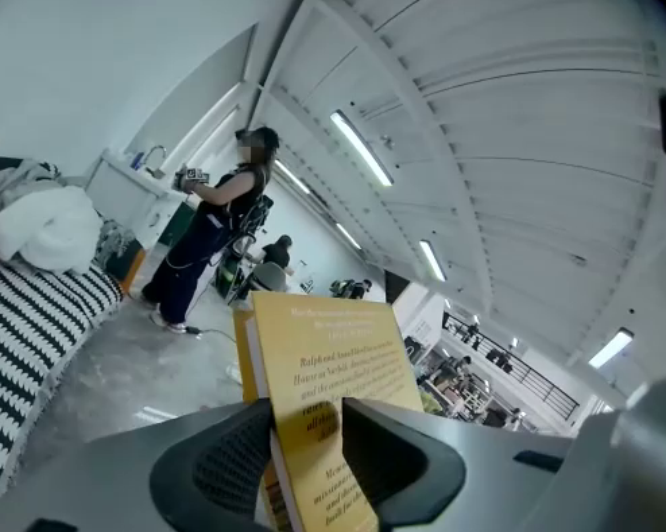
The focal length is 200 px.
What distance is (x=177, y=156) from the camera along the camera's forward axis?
2178 millimetres

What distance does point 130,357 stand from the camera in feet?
2.23

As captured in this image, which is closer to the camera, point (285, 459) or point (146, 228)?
point (285, 459)

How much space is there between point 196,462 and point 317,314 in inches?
3.56

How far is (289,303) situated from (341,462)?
96 millimetres

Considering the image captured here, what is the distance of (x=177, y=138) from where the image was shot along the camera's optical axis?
187.1 cm

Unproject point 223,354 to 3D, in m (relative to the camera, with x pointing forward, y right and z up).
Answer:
(1.322, -0.835, -0.664)

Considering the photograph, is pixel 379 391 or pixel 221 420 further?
pixel 379 391

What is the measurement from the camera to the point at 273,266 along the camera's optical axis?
218.8cm

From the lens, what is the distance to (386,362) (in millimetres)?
133

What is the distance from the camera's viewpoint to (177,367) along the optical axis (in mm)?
887

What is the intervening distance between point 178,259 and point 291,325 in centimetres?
128.6

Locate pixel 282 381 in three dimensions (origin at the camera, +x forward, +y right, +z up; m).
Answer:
(0.086, -0.024, -0.056)

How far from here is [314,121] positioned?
126.85 inches

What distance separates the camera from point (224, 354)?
4.382 feet

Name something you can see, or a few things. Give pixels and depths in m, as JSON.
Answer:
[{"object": "book", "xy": [328, 372], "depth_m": 0.102}]

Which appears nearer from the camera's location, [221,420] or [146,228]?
[221,420]

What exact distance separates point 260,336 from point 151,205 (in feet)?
5.12
